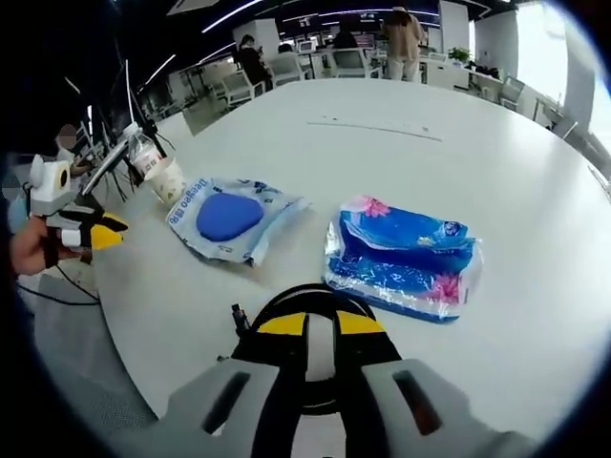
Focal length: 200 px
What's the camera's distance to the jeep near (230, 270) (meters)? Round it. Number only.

Not in frame.

Is a blue packet visible?

Yes.

